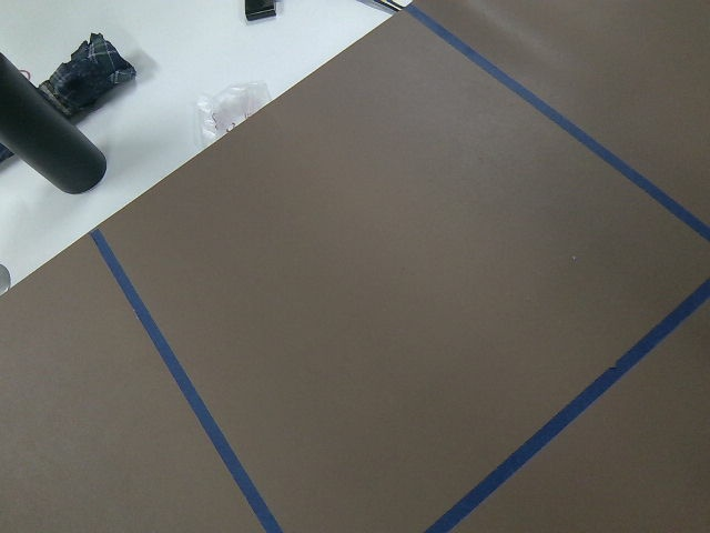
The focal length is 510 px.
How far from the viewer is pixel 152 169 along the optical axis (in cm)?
66.1

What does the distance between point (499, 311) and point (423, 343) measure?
0.07 metres

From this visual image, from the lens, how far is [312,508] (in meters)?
0.38

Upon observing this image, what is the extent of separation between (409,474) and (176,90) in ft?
1.92

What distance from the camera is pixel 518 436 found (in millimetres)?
378

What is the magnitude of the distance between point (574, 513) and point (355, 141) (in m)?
0.36

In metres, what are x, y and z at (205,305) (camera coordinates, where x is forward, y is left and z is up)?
(0.458, 0.133, -0.033)

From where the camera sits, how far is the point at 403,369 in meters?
0.41

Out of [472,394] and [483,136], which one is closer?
[472,394]

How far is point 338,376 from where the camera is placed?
415 millimetres

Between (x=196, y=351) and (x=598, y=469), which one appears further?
(x=196, y=351)

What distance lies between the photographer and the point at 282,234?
0.47 m

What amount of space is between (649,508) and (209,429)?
1.072 ft

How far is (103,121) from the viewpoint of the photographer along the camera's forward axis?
2.305 ft

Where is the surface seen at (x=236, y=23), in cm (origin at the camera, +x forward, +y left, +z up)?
(73.6, 16.9, 35.0)

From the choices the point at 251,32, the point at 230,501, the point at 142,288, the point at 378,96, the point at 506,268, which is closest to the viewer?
the point at 230,501

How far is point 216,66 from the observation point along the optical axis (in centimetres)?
71.1

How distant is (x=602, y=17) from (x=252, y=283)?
0.43 meters

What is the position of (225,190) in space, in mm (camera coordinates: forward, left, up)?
(502, 126, 76)

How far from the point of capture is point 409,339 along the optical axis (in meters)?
0.42

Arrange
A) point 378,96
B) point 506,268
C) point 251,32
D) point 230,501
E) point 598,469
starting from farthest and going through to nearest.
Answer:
point 251,32, point 378,96, point 506,268, point 230,501, point 598,469

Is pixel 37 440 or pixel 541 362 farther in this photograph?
pixel 37 440

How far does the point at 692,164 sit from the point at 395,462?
351 millimetres
